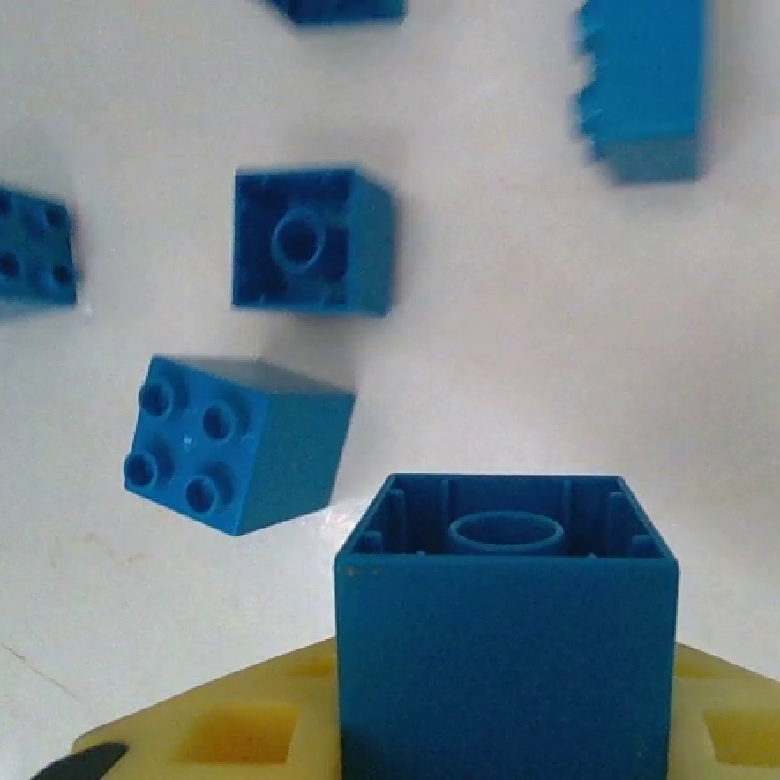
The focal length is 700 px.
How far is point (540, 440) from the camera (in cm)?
16.5
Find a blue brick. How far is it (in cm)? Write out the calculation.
Pixel: (505, 604)
Edges: (339, 660), (671, 660)
Apparent size = 671 − 339 = 332 px
Real size ≈ 2.9 cm
Distance = focal length × real size ÷ apparent size = 700 × 2.9 ÷ 332 = 6.1 cm
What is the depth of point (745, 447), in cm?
15.1
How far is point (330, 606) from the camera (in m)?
0.184
